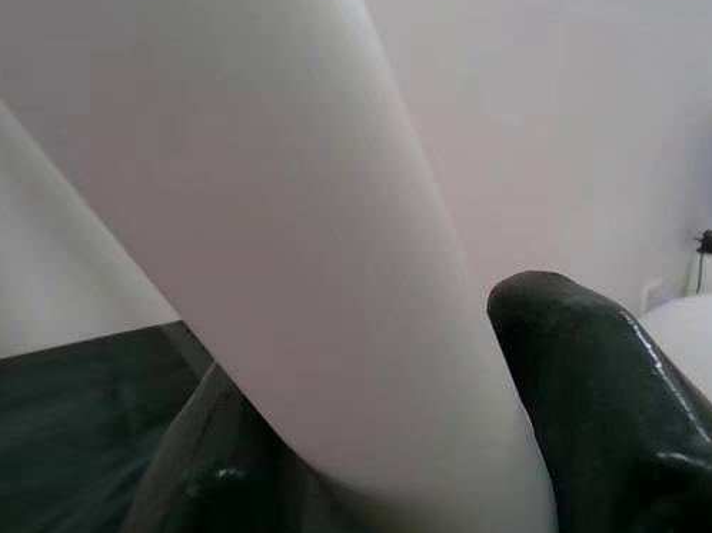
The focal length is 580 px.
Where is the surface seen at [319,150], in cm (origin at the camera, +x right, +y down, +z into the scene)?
(-0.4, -1.2, 6.1)

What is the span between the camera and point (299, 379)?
58 millimetres

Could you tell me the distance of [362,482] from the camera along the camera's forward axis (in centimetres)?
6.3

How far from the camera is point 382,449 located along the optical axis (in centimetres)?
6.0

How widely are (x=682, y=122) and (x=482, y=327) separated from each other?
938mm

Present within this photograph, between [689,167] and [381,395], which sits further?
[689,167]

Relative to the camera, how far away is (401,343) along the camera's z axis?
56 millimetres

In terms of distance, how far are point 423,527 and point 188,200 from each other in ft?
0.148

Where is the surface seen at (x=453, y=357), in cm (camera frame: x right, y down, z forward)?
(1.0, 0.9, 5.8)

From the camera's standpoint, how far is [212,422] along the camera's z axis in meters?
0.064

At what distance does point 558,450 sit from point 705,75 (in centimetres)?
96.9

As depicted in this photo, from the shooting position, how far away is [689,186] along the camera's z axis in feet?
2.906

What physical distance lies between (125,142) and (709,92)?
3.287 feet

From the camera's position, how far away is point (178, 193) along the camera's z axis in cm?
6.2

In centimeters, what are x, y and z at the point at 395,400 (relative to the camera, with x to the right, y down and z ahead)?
(0.4, 1.3, 5.7)

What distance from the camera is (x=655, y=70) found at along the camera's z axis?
0.798 meters

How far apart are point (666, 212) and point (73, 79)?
37.88 inches

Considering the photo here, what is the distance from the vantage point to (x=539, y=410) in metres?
0.072

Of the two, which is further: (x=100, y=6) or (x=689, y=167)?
(x=689, y=167)

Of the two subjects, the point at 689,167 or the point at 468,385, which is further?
the point at 689,167

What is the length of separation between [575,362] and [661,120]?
0.890 meters
